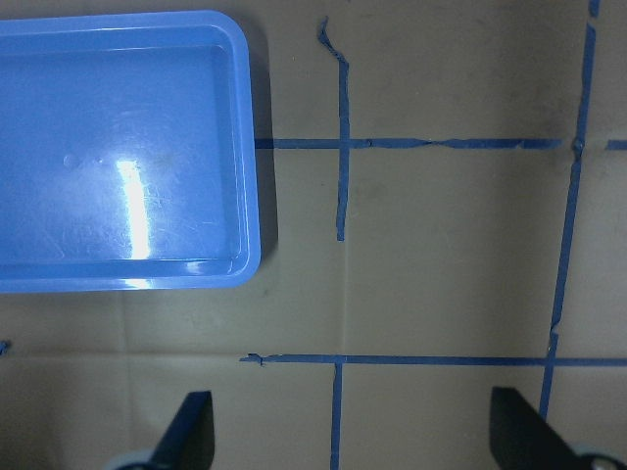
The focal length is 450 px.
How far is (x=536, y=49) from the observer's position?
0.440 metres

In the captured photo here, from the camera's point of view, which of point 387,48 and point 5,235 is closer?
point 387,48

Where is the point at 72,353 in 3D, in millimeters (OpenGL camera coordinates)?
(-285, -141, -520)

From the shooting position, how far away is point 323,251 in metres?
0.488

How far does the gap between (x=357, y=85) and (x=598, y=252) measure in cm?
31.1

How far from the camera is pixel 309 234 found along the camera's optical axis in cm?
48.4

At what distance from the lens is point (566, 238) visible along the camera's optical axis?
48.0 cm

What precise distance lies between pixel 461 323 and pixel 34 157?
1.610 ft

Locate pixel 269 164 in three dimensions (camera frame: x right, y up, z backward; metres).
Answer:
(-0.051, 0.070, -0.468)

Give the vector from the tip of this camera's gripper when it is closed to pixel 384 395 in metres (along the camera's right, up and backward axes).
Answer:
(0.064, -0.129, -0.364)

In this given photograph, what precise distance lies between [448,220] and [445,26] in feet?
0.629

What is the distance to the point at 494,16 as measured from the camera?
434 millimetres

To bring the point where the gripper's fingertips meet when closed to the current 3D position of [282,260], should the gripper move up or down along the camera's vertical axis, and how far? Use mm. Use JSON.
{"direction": "up", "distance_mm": 29}

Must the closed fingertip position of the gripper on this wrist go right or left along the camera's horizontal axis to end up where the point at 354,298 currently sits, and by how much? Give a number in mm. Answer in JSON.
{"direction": "right", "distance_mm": 27}

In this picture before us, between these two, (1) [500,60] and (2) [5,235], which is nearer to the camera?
(1) [500,60]

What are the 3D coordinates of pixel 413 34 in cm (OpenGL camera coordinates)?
(9.2, 19.1, -43.9)

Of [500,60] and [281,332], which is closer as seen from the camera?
[500,60]

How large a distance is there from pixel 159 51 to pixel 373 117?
221mm

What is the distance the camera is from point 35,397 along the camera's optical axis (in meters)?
0.533

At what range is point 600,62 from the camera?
0.441 m

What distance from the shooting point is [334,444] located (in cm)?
54.0

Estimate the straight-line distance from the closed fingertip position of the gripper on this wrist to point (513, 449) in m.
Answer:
0.055

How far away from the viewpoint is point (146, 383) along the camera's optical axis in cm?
52.6

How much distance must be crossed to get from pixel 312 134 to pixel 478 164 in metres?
0.174

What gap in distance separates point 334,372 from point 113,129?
35.5cm
